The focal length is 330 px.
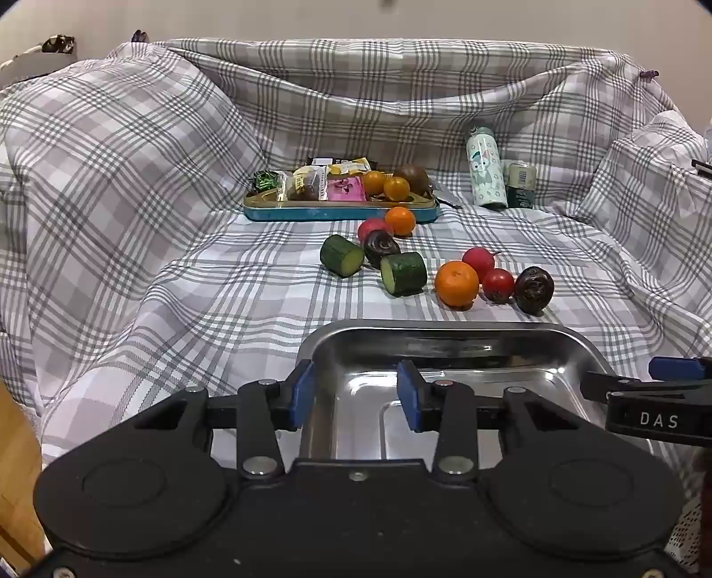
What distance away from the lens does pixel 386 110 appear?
0.545 metres

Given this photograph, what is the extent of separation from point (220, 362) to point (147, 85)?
484 mm

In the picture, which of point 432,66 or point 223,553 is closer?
point 223,553

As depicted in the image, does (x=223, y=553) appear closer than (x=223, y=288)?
Yes

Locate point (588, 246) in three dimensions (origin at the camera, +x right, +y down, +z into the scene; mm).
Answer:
(373, -70, 443)

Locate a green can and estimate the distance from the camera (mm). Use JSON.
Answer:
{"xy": [521, 183], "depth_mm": 552}

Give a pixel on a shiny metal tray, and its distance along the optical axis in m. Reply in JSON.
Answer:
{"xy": [448, 331], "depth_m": 0.253}

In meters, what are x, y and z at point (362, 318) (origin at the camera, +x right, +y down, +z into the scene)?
(0.004, 0.025, 0.284)

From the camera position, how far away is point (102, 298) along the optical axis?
0.947 ft

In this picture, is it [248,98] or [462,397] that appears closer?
[462,397]

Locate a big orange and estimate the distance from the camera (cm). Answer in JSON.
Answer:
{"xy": [456, 277], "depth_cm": 29.2}

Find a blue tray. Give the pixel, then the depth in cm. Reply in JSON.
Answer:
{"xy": [340, 214], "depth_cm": 46.5}

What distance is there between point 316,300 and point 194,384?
154 mm

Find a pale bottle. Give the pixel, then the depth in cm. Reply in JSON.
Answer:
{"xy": [484, 169], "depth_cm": 55.0}

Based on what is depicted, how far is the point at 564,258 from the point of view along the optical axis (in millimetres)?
406

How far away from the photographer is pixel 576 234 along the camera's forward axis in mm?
483

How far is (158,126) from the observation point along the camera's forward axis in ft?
1.228

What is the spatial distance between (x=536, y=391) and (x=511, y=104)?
0.559m

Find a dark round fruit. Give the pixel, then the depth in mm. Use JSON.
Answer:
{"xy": [535, 288], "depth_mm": 281}

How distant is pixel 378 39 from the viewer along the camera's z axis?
50.1 centimetres

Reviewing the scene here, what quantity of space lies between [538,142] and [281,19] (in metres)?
0.569

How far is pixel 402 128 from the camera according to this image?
59.3 centimetres

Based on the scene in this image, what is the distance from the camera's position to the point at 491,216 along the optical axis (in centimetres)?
51.3
